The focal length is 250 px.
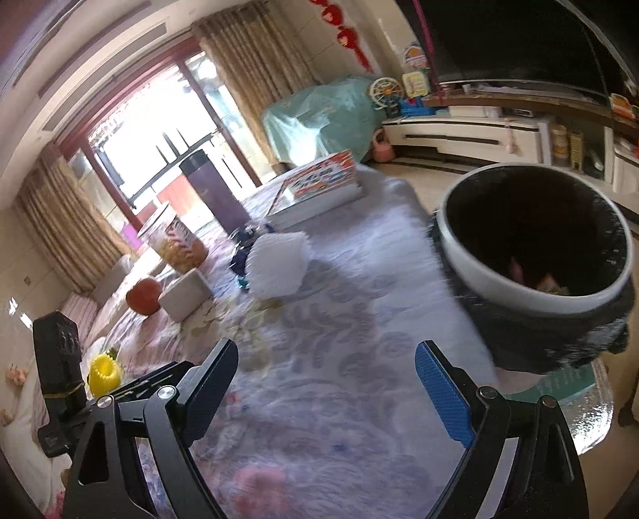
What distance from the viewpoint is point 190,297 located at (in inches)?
12.31

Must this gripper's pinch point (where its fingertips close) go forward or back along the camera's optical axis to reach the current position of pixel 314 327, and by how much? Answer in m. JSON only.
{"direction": "forward", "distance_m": 0.070}

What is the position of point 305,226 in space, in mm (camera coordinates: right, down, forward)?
(-27, -66, 343)

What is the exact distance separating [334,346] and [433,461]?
10.8 cm

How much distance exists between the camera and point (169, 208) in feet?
1.326

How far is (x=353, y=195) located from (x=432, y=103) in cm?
122.7

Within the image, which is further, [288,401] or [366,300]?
[366,300]

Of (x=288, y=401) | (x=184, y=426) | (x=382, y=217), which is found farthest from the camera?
(x=382, y=217)

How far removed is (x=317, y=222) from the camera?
33.4cm

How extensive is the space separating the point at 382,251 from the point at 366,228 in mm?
54

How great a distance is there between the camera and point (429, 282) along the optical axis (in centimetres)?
17.0

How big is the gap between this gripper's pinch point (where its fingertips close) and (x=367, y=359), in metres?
0.044

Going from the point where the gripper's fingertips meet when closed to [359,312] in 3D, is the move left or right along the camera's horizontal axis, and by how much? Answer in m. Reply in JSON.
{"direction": "right", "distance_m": 0.026}

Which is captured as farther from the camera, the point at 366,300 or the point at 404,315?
the point at 366,300

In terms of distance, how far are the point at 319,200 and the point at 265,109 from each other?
2055 mm

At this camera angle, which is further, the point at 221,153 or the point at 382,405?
the point at 221,153

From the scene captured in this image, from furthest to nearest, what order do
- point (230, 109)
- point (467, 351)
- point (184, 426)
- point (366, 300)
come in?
point (230, 109), point (366, 300), point (467, 351), point (184, 426)

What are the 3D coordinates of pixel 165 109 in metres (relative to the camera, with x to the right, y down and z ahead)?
(-1.922, -1.978, 2.006)

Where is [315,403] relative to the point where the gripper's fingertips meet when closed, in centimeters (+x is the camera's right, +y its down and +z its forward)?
(-0.7, 5.1, 2.1)

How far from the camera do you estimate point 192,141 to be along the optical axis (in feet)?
8.447

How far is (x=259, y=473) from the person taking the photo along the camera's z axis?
0.407 ft

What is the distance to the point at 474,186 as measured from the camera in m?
0.210

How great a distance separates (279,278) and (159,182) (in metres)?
3.390

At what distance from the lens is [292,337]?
7.95 inches

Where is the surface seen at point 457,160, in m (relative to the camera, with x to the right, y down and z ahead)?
(0.770, -0.656, 1.168)

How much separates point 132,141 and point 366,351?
359.7 centimetres

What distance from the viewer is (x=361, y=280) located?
21.0 cm
